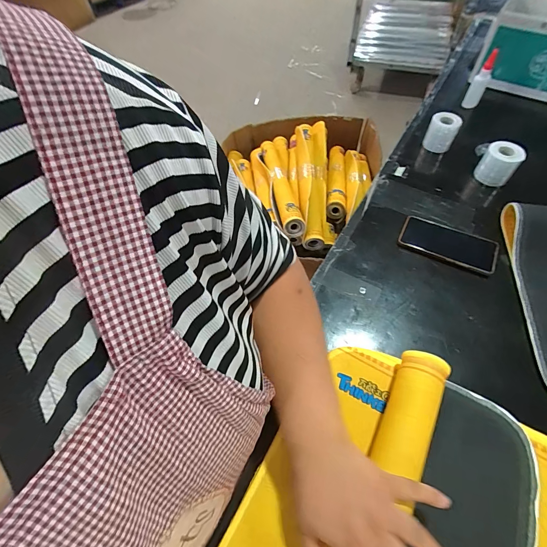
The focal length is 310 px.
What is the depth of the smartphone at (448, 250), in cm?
58.9
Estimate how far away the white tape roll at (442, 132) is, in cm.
72.2
